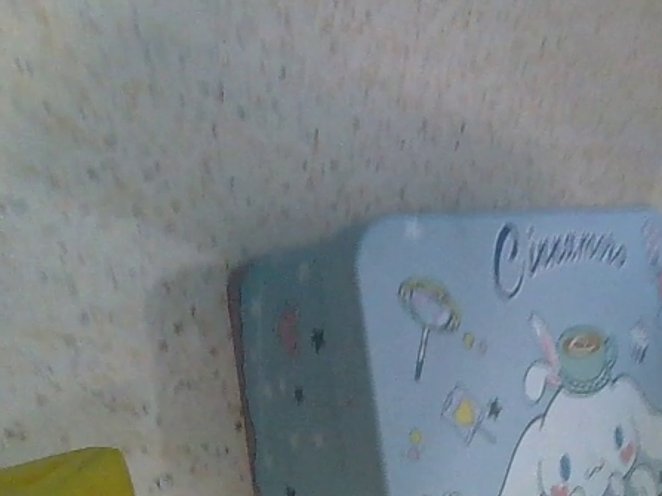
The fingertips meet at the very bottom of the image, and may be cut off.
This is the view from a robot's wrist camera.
Query: Along the gripper's pointing direction, how far is the fingertip plane from the cartoon-print tin box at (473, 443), in cm? No need to be exact. Just the number.
Result: 5
Query: so is the cartoon-print tin box left of the tool tip or what
(Y/N)
Result: N
